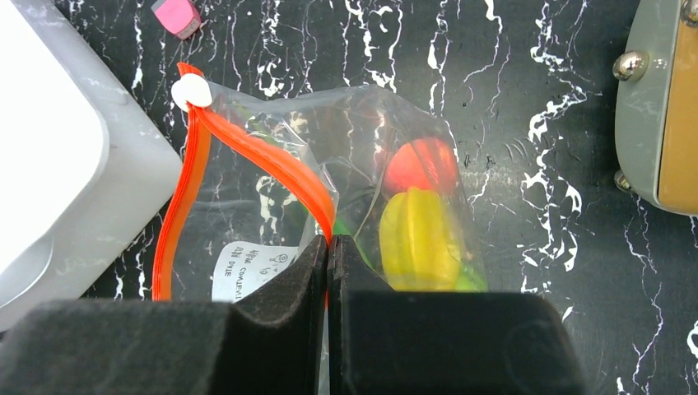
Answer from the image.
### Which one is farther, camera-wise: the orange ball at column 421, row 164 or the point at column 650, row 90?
The orange ball at column 421, row 164

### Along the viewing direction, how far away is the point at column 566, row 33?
About 33.8 centimeters

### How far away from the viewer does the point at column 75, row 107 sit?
About 28.9 centimeters

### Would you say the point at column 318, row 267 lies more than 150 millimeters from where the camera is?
No

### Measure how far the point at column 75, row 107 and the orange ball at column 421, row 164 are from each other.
About 30.3 centimeters

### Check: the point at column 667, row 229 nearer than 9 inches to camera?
No

